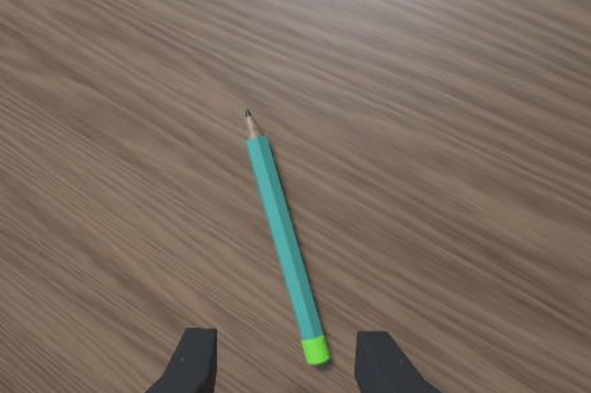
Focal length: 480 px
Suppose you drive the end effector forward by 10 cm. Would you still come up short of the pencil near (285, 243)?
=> no
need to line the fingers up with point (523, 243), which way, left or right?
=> right
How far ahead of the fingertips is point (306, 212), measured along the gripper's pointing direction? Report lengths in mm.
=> 60
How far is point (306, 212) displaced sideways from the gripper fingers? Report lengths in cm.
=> right: 1.1
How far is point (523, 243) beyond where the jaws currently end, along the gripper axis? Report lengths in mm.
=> 31
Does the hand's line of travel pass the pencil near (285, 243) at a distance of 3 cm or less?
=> yes
